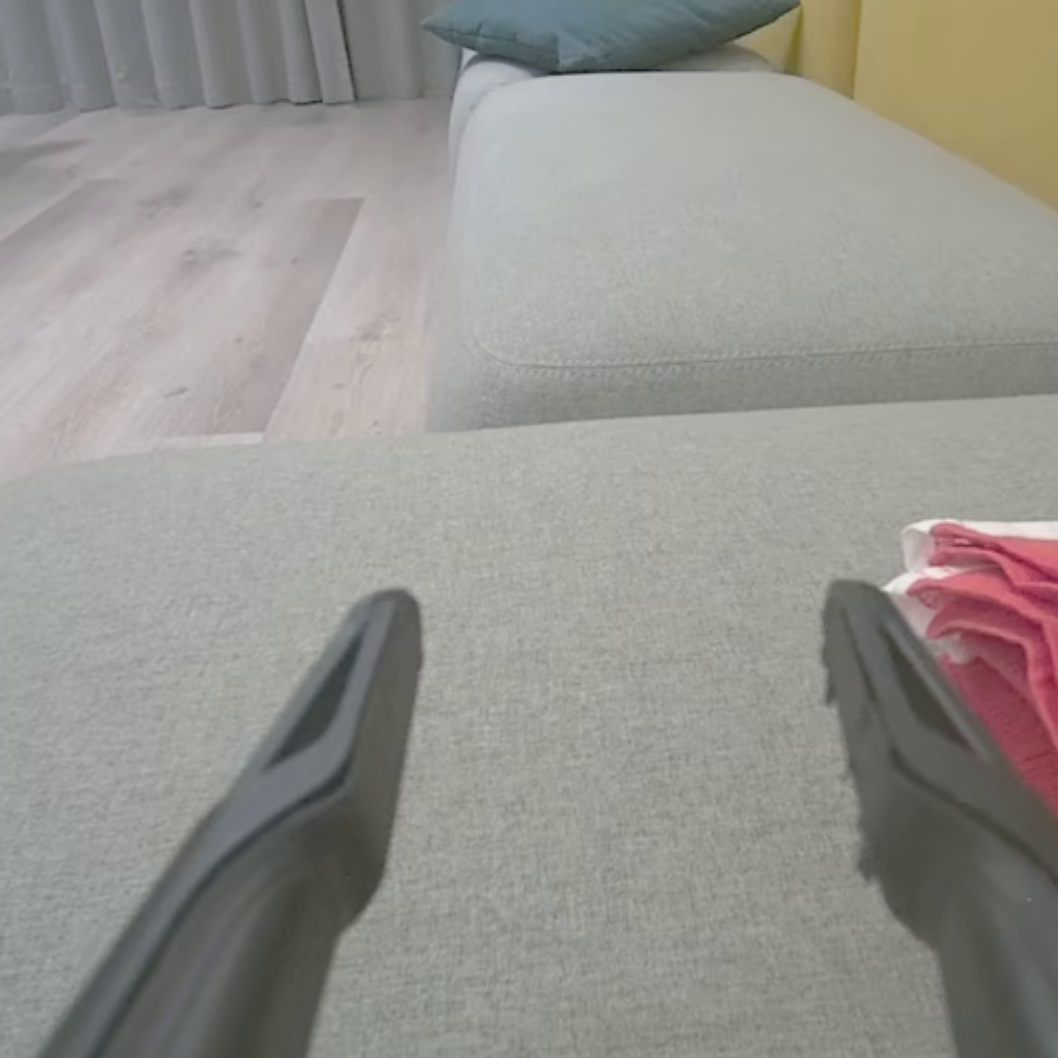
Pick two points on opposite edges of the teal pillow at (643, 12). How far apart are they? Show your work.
Actual span ~ 64.2 cm
Edges: (428, 20), (794, 7)
Span in pixels = sqrt((794 - 428)**2 + (20 - 7)**2) = 366 px
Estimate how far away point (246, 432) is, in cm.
132.4
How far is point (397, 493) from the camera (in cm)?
43.4
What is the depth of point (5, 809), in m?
0.283
